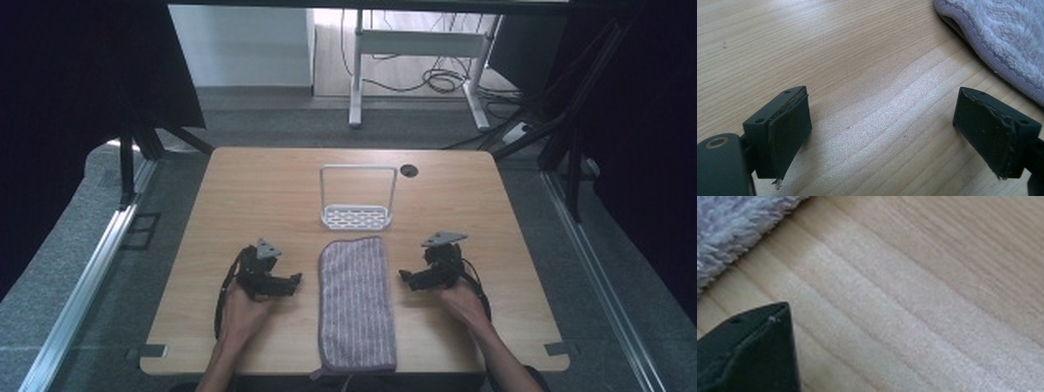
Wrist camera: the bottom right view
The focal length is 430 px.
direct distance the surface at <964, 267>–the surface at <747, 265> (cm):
5.8
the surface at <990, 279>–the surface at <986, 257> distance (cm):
0.6
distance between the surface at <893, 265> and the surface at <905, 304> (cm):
1.2
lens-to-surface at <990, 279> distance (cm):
10.6
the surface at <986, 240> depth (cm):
11.1
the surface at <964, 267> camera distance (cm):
10.9
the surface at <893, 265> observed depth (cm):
11.3
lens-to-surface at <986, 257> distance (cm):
10.9
